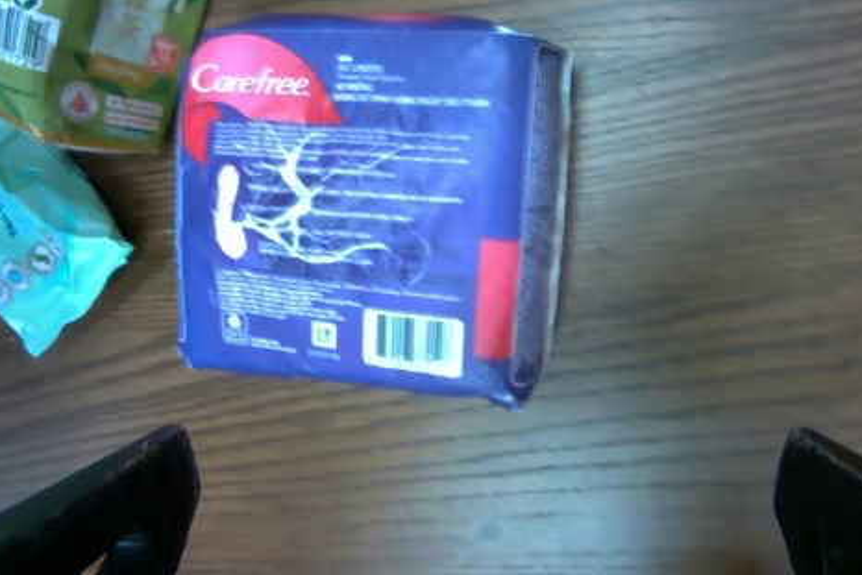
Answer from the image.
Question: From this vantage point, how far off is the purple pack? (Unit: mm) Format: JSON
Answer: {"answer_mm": 182}

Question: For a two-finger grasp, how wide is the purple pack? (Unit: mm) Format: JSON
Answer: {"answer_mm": 131}

